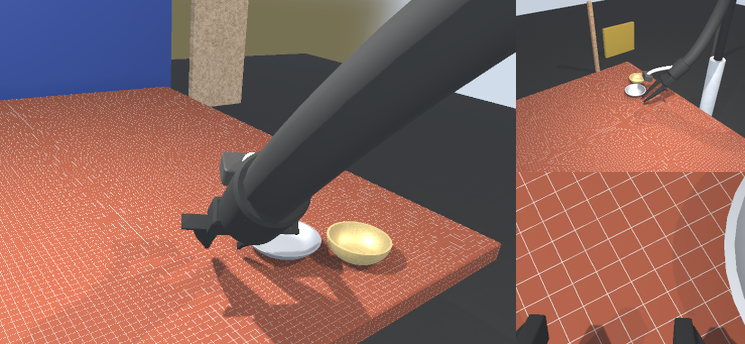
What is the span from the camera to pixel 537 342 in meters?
0.090

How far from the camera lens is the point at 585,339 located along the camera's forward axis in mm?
118

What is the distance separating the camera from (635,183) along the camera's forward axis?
13.8 cm

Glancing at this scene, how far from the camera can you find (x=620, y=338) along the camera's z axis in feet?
0.383

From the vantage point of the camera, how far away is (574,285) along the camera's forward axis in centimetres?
12.5

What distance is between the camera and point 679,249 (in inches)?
4.97

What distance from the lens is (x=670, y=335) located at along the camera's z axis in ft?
0.379

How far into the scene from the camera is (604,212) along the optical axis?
0.442ft

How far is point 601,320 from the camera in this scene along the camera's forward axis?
0.393ft
